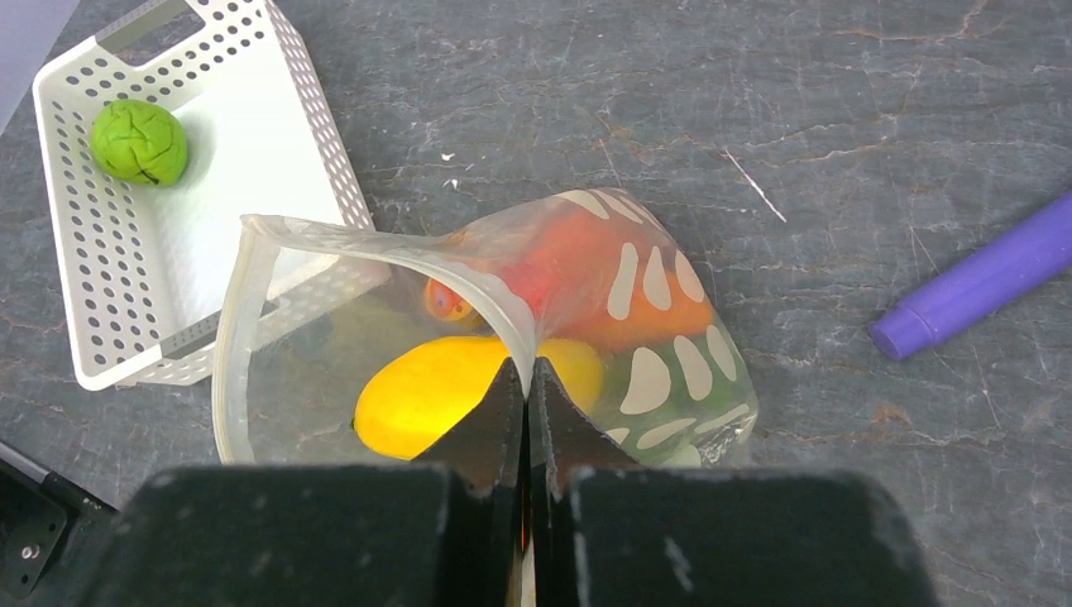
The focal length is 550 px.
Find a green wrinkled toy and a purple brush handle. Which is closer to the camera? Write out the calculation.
Green wrinkled toy: pixel (139, 142), depth ≈ 44.1 cm
Purple brush handle: pixel (980, 278), depth ≈ 30.3 cm
Comparison: 30.3 < 44.1
Closer: purple brush handle
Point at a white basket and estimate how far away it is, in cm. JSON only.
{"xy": [291, 76], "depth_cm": 39.4}
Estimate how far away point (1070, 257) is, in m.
0.296
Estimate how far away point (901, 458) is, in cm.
31.4
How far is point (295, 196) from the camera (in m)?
0.454
